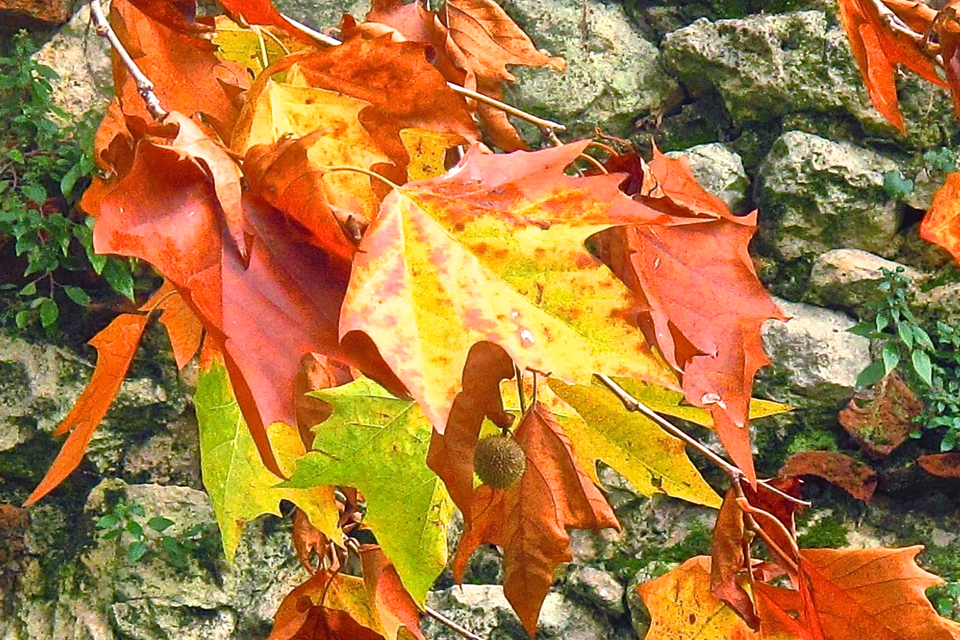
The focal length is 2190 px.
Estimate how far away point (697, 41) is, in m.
1.890
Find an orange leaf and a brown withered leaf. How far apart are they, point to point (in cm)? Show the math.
Orange leaf: pixel (698, 295), depth ≈ 107.8 cm
Brown withered leaf: pixel (535, 515), depth ≈ 106.8 cm
Gap across the image ≈ 13.4 cm
Depth gap = 107.8 - 106.8 = 1.0 cm
Straight-line distance = sqrt(gap across the image^2 + depth gap^2) = sqrt(13.4^2 + 1.0^2) = 13.4 cm
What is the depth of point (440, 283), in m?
0.906
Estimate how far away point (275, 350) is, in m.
0.916
